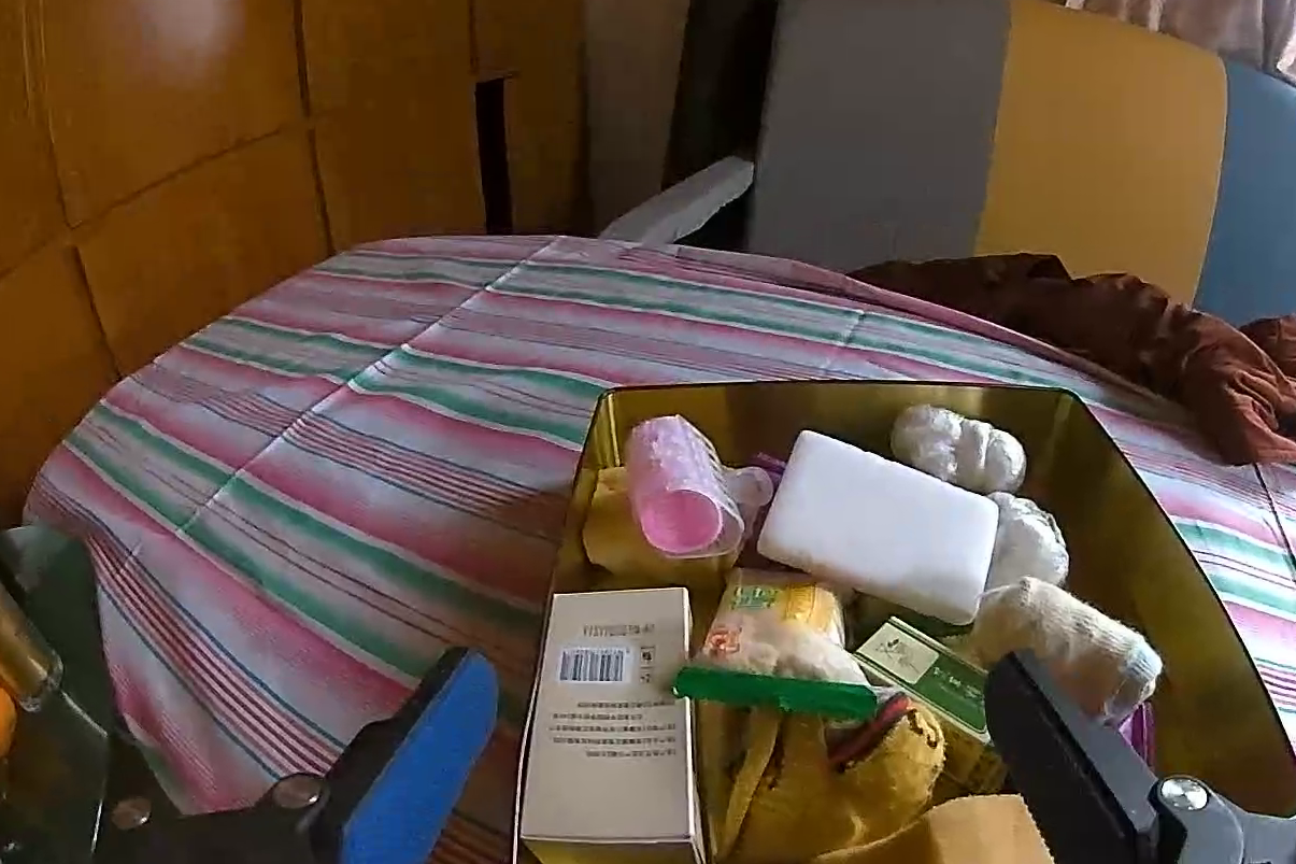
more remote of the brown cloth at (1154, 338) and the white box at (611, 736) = brown cloth
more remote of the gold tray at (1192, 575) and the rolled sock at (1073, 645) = gold tray
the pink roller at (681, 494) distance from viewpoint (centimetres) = 25
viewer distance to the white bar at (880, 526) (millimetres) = 266
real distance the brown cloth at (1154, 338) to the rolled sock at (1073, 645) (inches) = 14
